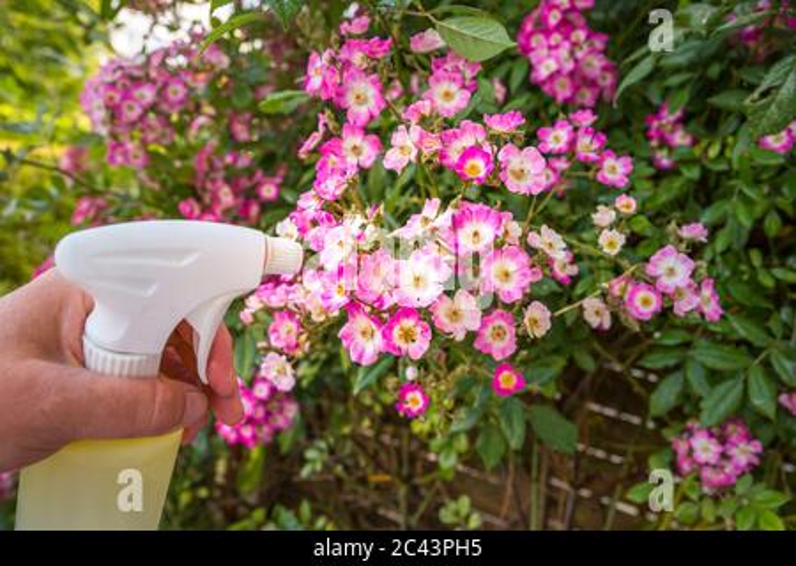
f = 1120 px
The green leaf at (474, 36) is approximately 22 mm in width.
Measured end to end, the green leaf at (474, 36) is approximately 41 mm.
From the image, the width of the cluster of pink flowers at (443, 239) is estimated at 212 mm.
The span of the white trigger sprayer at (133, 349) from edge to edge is 86 mm.
